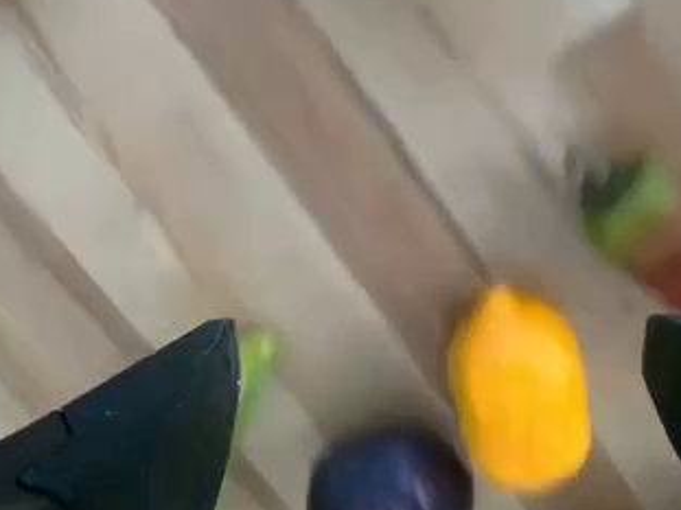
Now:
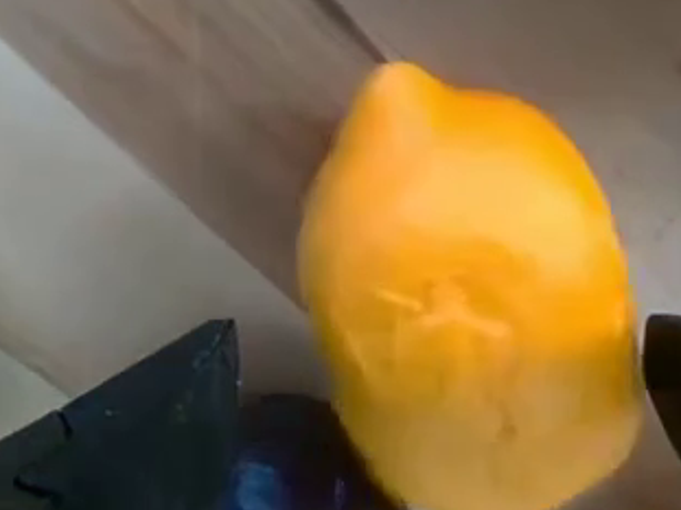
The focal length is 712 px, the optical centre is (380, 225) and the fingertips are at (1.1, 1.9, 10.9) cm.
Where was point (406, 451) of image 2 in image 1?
[486, 447]
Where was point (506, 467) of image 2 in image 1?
[527, 460]
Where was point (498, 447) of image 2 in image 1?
[525, 450]
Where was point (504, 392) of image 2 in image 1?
[530, 425]
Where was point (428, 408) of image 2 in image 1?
[500, 431]
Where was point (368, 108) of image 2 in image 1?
[485, 300]
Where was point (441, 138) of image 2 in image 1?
[515, 323]
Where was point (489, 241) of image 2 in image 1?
[529, 362]
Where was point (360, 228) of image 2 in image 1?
[480, 358]
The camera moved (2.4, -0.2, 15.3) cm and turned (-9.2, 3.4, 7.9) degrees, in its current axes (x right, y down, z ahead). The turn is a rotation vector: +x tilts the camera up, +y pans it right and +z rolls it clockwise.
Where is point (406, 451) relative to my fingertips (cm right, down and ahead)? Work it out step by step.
Same point in image 1: (486, 447)
Lens distortion: small
Without the rotation = (486, 447) rotated by (9.2, -3.4, -7.9) degrees = (461, 313)
Shift in y = 313 - 451 = -138 px
Pixels from centre = 313 - 225 = 88 px
Depth = (focal length * move down - pixels from centre * move ahead) / shift = (712 * (-0.2) - 88 * 15.3) / (-138) = (-142.4 - 1346.4) / (-138) = -1488.8 / (-138) = 10.8 cm
Right of the camera = (x - centre x) * depth / focal length = (406 - 380) * 10.8 / 712 = 0.4 cm
Down from the camera = (y - centre y) * depth / focal length = (451 - 225) * 10.8 / 712 = 3.4 cm
Offset = (right, down, depth) - fingertips = (0.4, 3.4, 10.8) - (1.1, 1.9, 10.9) = (-0.7, 1.5, -0.1) cm
Would the fingertips close on that exact spot? maybe
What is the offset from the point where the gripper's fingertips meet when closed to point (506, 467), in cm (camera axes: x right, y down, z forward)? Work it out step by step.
Same point in image 1: (527, 460)
Lens distortion: small
Without the rotation = (527, 460) rotated by (9.2, -3.4, -7.9) degrees = (501, 319)
Shift in y = 319 - 467 = -148 px
Pixels from centre = 319 - 225 = 94 px
Depth = (focal length * move down - pixels from centre * move ahead) / shift = (712 * (-0.2) - 94 * 15.3) / (-148) = (-142.4 - 1438.2) / (-148) = -1580.6 / (-148) = 10.7 cm
Right of the camera = (x - centre x) * depth / focal length = (506 - 380) * 10.7 / 712 = 1.9 cm
Down from the camera = (y - centre y) * depth / focal length = (467 - 225) * 10.7 / 712 = 3.6 cm
Offset = (right, down, depth) - fingertips = (1.9, 3.6, 10.7) - (1.1, 1.9, 10.9) = (0.8, 1.7, -0.2) cm
Would the fingertips close on that exact spot? maybe
